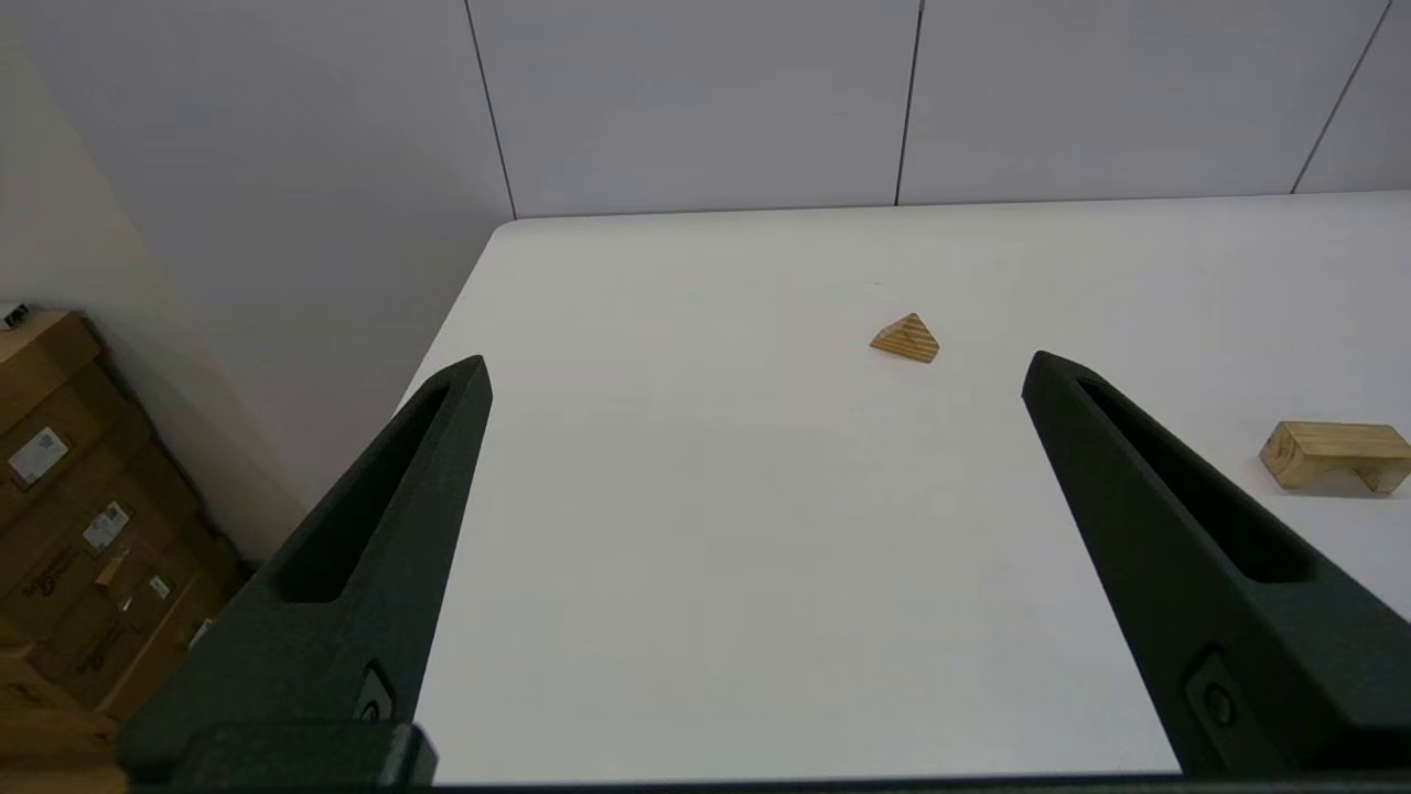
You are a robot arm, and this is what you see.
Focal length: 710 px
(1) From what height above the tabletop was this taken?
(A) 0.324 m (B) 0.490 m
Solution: A
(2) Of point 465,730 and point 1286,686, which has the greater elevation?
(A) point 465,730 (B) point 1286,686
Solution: B
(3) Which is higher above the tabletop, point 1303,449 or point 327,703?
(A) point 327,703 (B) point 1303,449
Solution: A
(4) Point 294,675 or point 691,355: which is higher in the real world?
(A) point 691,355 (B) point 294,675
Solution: B
